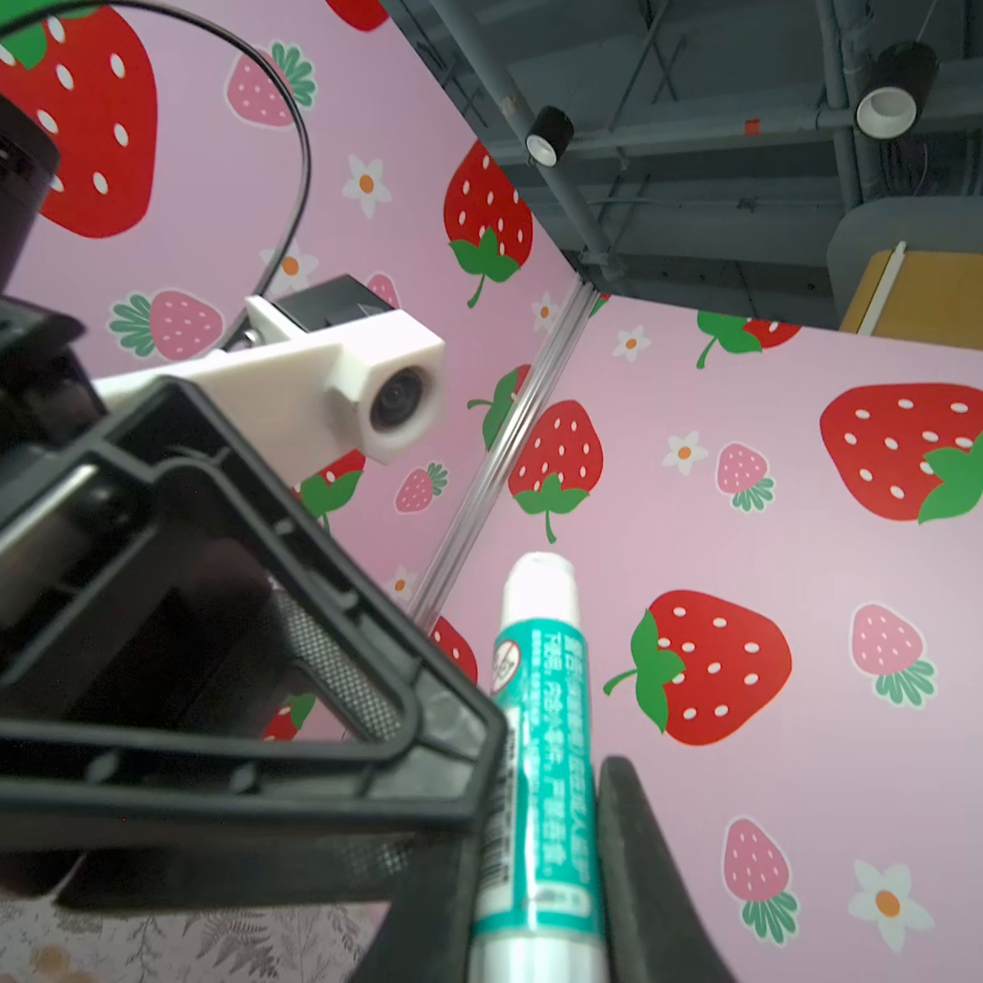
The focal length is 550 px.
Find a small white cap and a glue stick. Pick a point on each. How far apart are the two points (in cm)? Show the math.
Small white cap: pixel (542, 585), depth ≈ 11.7 cm
Glue stick: pixel (537, 906), depth ≈ 6.6 cm
Offset across the image ≈ 2.7 cm
Depth offset = 11.7 - 6.6 = 5.1 cm
Straight-line distance = √(offset across the image² + depth offset²) = √(2.7² + 5.1²) = 5.8 cm
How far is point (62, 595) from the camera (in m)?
0.09
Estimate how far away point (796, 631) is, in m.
0.58
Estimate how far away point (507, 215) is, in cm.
76.1
